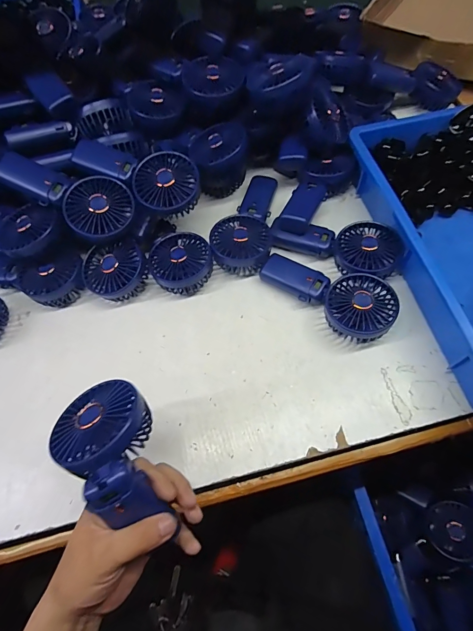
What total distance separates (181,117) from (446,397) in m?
0.536

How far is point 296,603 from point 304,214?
19.55 inches

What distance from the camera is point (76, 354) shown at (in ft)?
1.586

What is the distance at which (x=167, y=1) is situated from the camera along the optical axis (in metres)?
0.585

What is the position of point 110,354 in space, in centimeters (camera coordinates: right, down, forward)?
(-16.7, 5.2, 47.8)

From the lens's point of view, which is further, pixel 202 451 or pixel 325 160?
pixel 325 160

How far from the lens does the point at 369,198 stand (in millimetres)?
558

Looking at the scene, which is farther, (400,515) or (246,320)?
(400,515)

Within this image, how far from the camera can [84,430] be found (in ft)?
1.018

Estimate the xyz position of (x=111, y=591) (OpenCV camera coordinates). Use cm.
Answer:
(-10.1, 22.4, 29.3)

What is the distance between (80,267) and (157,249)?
4.20 inches

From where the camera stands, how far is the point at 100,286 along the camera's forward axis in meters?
0.495

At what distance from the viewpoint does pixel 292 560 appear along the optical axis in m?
0.470

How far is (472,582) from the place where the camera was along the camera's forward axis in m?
0.651

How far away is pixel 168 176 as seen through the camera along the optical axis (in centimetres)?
47.1

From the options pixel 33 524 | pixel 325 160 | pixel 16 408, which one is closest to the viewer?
pixel 33 524

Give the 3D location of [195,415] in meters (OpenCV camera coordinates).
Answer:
(-0.050, 0.121, 0.436)

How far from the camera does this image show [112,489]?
276mm

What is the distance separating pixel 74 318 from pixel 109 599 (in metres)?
0.336

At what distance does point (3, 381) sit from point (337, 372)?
438 mm

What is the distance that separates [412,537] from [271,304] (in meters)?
0.503

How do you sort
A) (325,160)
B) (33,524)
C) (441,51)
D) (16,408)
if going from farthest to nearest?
(441,51) > (325,160) > (16,408) > (33,524)
